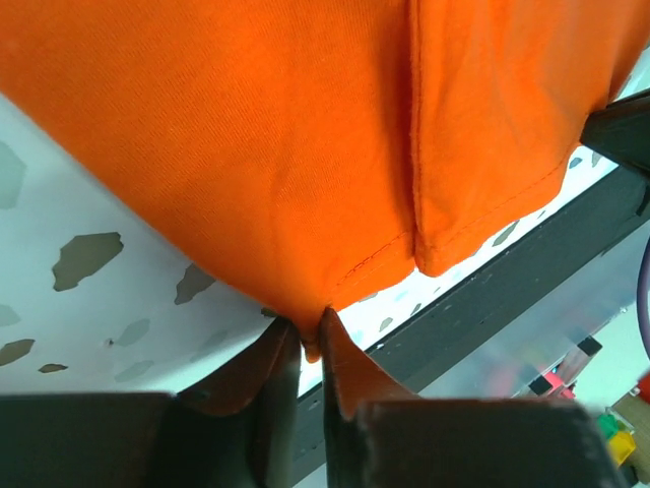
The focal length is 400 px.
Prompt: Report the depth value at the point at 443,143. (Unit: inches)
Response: 5.1 inches

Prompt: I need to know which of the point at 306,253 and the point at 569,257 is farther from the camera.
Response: The point at 569,257

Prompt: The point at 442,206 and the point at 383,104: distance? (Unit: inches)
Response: 2.2 inches

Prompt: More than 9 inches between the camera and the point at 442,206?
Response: No

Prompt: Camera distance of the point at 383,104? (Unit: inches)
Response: 4.3 inches

